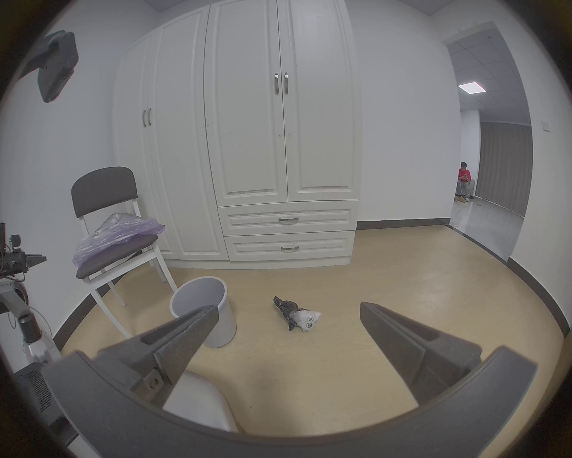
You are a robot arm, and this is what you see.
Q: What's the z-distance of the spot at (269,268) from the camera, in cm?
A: 100.0 cm.
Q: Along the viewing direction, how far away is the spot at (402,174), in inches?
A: 48.6 in.
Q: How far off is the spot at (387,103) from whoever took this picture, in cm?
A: 96.9 cm.
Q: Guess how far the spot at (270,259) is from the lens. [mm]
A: 965 mm.
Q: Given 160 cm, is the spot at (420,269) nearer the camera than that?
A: Yep.
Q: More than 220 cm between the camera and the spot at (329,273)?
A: Nope.
